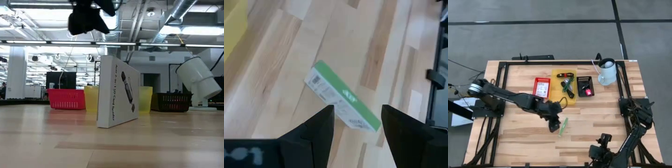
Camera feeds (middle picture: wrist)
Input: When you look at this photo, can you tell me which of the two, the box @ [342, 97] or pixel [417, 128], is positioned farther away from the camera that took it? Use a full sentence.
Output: Out of the box @ [342, 97] and pixel [417, 128], the one further from the camera is the box @ [342, 97].
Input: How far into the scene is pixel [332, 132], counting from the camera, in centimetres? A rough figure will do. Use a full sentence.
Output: Pixel [332, 132] appears at a camera distance of 10 centimetres.
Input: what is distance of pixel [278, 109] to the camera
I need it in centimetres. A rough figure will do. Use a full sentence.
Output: From the lens, pixel [278, 109] is about 24 centimetres away.
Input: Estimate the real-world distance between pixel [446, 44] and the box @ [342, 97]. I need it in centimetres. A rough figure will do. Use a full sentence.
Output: Measured point to point, pixel [446, 44] and the box @ [342, 97] are 59 centimetres apart.
